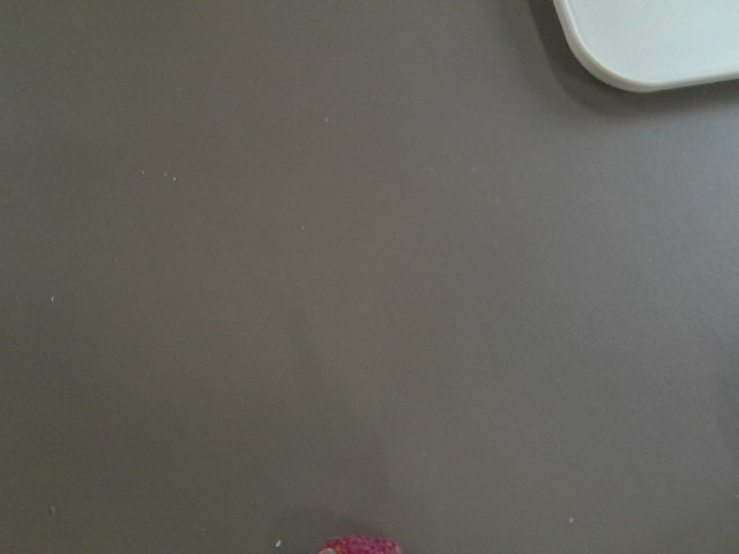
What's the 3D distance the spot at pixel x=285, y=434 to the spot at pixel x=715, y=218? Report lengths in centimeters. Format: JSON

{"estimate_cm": 21.4}

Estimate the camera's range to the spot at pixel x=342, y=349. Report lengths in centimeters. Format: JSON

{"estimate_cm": 21.4}

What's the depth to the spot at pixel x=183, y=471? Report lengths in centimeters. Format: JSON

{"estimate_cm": 19.7}

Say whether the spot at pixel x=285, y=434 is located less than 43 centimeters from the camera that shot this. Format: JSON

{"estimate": true}

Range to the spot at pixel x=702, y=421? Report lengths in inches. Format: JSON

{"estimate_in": 8.8}

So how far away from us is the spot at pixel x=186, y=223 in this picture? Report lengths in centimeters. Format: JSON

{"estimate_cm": 21.9}

